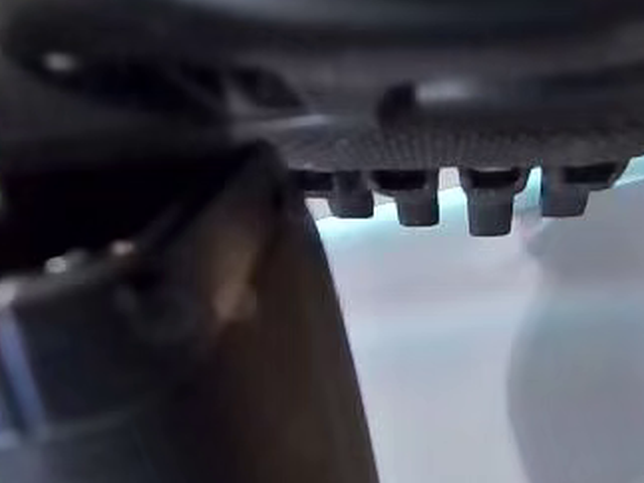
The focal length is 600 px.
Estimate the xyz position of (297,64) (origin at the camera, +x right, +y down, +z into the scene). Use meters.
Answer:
(-0.002, -0.018, 0.064)

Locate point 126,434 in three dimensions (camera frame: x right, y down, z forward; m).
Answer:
(-0.016, 0.016, 0.051)

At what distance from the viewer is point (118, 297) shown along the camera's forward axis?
0.157 ft

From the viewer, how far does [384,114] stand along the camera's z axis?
6.9cm

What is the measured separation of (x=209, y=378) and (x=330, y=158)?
37 mm

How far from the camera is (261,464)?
6.7 centimetres

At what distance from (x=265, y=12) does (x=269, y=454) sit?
0.047 m

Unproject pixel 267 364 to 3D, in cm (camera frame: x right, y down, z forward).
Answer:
(-0.5, 1.3, 6.1)

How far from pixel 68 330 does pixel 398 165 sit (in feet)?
0.162

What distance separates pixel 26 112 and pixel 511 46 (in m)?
0.046

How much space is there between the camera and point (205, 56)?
0.210 feet

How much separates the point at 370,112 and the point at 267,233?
0.75 inches

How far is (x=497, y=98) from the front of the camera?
6.3 centimetres

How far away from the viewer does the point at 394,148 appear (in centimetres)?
7.7

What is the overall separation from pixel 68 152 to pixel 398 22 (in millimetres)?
33

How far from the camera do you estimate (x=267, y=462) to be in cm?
6.8

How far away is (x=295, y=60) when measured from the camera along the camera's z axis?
64 mm

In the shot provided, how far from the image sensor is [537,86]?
0.201ft
